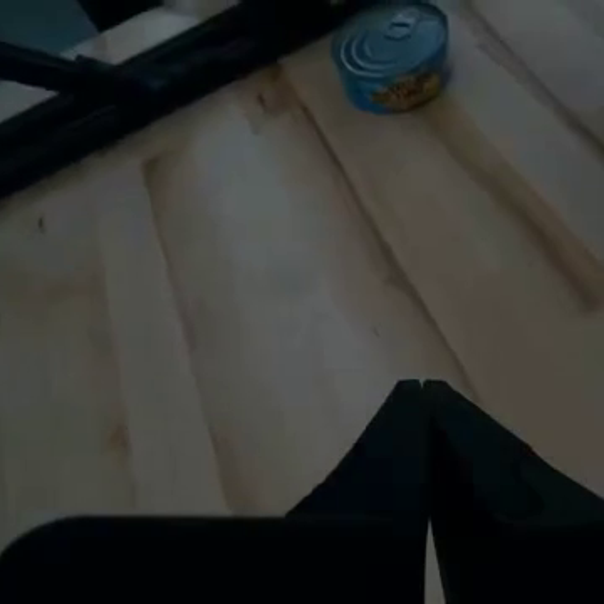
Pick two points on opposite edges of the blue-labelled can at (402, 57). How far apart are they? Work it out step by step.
True size ≈ 8.0 cm
Opposite edges: (334, 59), (447, 56)
Size in pixels = √((447 − 334)² + (59 − 56)²) = 113 px
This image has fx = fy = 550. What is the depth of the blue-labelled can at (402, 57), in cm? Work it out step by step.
Depth = focal length × true size ÷ size in pixels = 550 × 8.0 ÷ 113 = 38.9 cm
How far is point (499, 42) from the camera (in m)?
0.410
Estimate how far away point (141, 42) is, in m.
0.518
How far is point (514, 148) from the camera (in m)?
0.353
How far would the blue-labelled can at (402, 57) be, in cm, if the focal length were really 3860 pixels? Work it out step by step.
Depth = focal length × true size ÷ size in pixels = 3860 × 8.0 ÷ 113 = 273.3 cm
